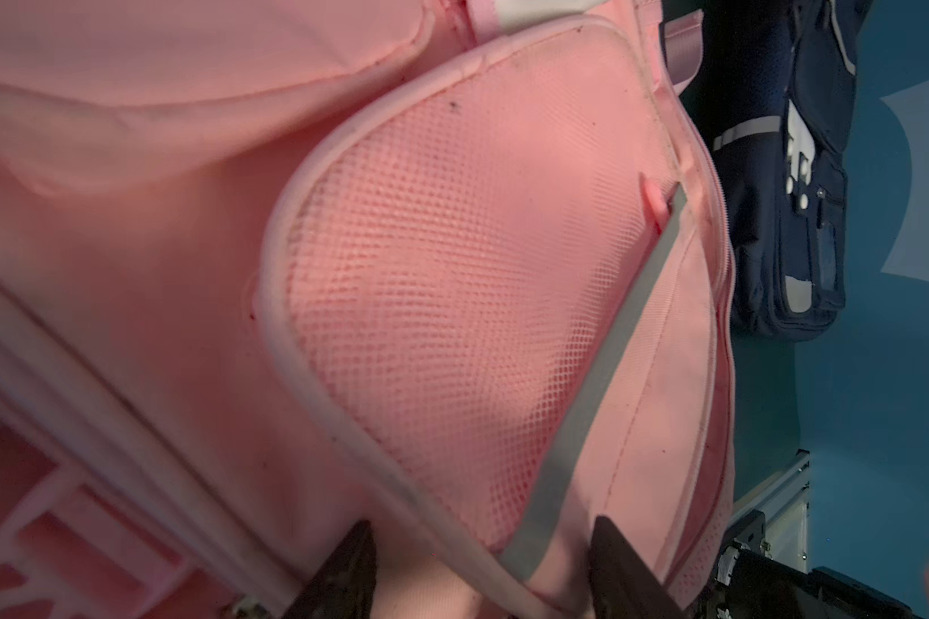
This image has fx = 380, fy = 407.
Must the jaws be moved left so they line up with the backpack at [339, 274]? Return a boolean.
True
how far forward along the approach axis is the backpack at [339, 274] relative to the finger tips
Roughly 0.6 cm ahead of the tips.
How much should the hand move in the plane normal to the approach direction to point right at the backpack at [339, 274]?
Shift 2.9 cm left and 5.7 cm up.
